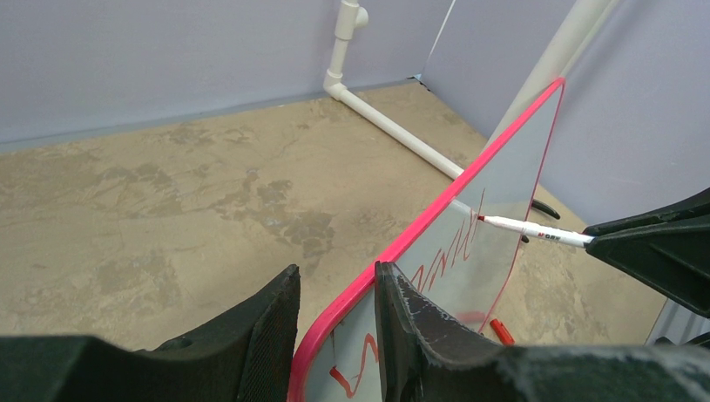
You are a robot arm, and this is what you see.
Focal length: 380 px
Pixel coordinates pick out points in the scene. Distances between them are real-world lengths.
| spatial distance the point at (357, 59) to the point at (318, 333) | 0.776 m |
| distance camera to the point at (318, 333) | 0.132 m |
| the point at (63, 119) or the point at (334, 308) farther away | The point at (63, 119) |
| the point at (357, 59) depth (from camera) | 0.821 m |
